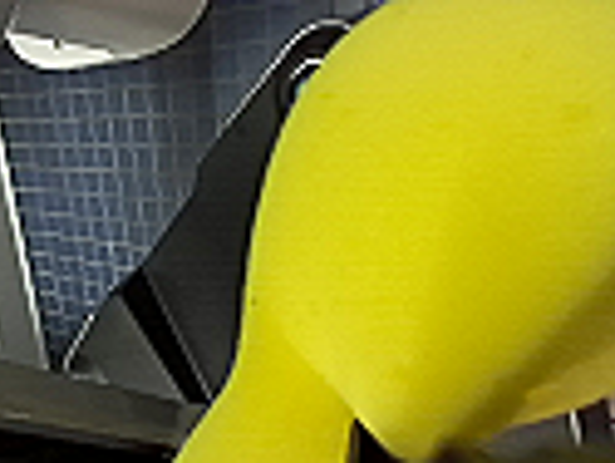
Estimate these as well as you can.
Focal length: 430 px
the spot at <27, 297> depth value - 1147 mm
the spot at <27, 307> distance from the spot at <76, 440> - 1037 mm
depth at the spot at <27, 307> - 1149 mm
